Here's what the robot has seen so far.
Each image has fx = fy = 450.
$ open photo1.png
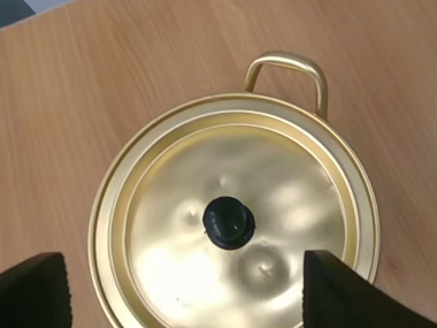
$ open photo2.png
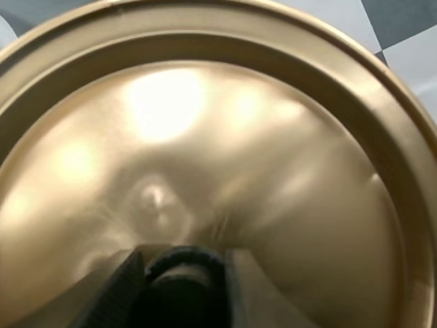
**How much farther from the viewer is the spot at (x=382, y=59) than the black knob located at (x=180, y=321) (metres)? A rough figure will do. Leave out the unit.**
0.49

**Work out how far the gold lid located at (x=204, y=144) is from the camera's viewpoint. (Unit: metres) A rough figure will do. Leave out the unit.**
0.15

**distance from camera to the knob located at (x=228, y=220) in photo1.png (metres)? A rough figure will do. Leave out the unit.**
0.24

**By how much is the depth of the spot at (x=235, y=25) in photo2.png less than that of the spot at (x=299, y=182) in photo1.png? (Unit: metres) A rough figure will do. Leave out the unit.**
0.13

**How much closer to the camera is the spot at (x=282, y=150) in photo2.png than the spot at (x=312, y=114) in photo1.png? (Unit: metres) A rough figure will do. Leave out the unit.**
0.13

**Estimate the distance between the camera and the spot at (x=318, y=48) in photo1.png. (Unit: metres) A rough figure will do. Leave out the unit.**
0.37

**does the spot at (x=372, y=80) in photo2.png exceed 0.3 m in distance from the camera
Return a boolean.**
false

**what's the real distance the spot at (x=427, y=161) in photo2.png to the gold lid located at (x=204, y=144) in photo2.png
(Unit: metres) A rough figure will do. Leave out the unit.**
0.07

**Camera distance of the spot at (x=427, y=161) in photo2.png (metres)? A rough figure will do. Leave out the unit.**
0.14

